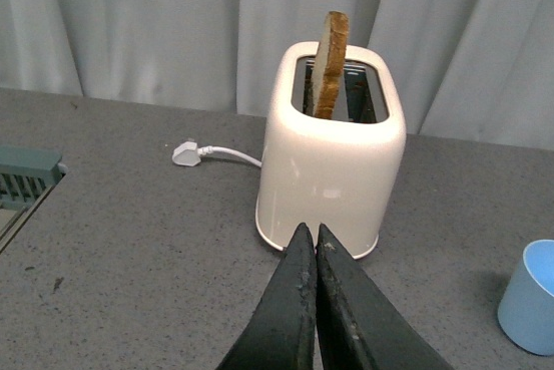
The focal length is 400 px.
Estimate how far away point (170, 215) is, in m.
0.473
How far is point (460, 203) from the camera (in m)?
0.529
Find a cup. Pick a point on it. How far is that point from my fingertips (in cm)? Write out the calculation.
Where the fingertips would meet: pixel (310, 237), depth: about 10.2 cm
Cup: pixel (545, 306), depth: about 32.4 cm
Ahead = object depth - fingertip depth = 32.4 - 10.2 = 22.2 cm
Right of the fingertips: about 21.5 cm
Down from the fingertips: about 9.8 cm
Total distance = sqrt(ahead^2 + right^2 + down^2) = sqrt(22.2^2 + 21.5^2 + 9.8^2) = 32.4 cm
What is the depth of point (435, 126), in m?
0.646
